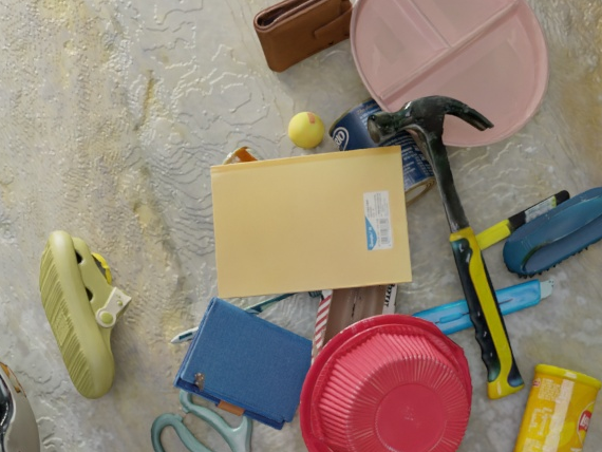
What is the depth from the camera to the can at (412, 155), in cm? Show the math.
Opposite edges: (344, 113), (425, 191)
Real size parallel to the image plane ≈ 12.2 cm
Size in pixels = √((425 − 344)² + (191 − 113)²) = 112 px
Focal length ≈ 970 px
Distance = focal length × real size / size in pixels = 970 × 12.2 / 112 = 105.7 cm
